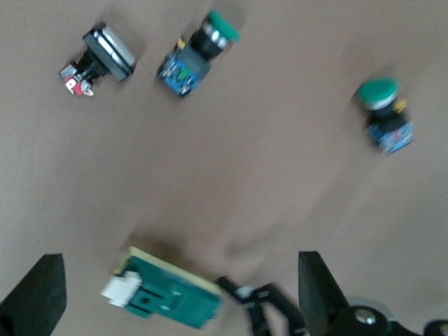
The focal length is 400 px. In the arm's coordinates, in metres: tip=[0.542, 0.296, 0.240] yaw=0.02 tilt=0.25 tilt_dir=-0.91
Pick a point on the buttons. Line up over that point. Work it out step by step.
Buttons: at (197, 56)
Going straight down, the gripper lands at: (157, 101)
Error right in the picture ≈ 0.037 m
Error up in the picture ≈ 0.047 m
Picture right, in the arm's axes = (cos(yaw), sin(yaw)) = (cos(0.02), sin(0.02)) = (1.000, 0.020)
Picture up, in the arm's axes = (-sin(yaw), cos(yaw)) = (-0.020, 1.000)
Move = error right × picture right + error up × picture up = 0.037 × (1.000, 0.020) + 0.047 × (-0.020, 1.000) = (0.036, 0.048) m
Goal = tip + move = (0.542, 0.296) + (0.036, 0.048) = (0.578, 0.344) m
Length of the move = √(0.036² + 0.048²) = 0.060 m
Already lined up (within 0.02 m)? 0.060 ≥ 0.02, so no
